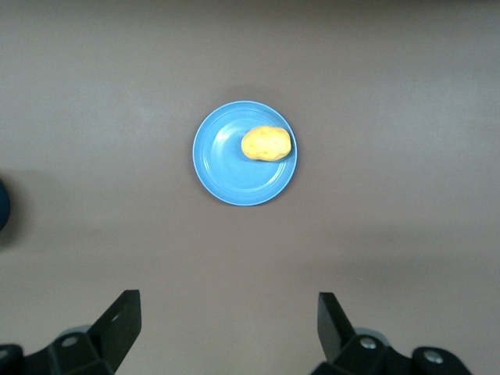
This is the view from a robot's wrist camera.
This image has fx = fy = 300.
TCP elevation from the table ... 44.0 centimetres
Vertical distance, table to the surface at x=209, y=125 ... 1.5 centimetres
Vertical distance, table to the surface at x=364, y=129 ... 0.0 centimetres
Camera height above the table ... 59.8 centimetres
